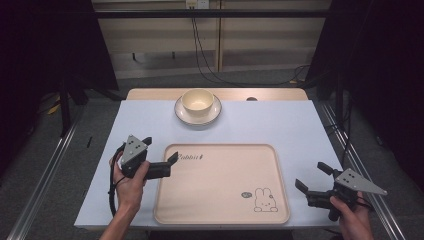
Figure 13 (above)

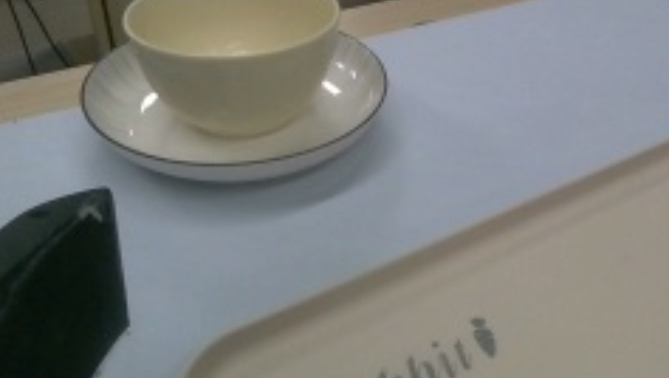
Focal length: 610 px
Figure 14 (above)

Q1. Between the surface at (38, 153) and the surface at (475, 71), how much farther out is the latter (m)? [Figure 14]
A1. 0.09

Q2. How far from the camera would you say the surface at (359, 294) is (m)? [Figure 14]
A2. 0.26

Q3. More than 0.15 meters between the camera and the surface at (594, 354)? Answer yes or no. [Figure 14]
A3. Yes.

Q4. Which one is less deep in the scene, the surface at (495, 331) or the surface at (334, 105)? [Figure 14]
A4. surface at (495, 331)

